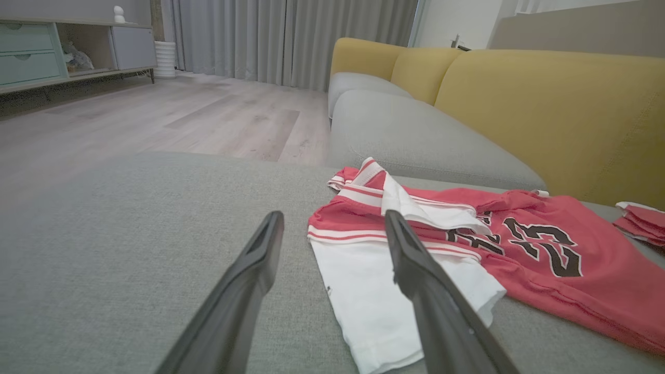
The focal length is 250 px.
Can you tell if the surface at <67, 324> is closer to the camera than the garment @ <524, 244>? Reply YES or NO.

YES

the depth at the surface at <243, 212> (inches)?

10.7 inches

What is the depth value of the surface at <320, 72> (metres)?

3.312 metres

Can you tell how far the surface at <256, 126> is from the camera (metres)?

1.717 metres

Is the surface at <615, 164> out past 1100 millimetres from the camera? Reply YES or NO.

NO

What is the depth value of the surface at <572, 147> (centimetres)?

66.6 centimetres

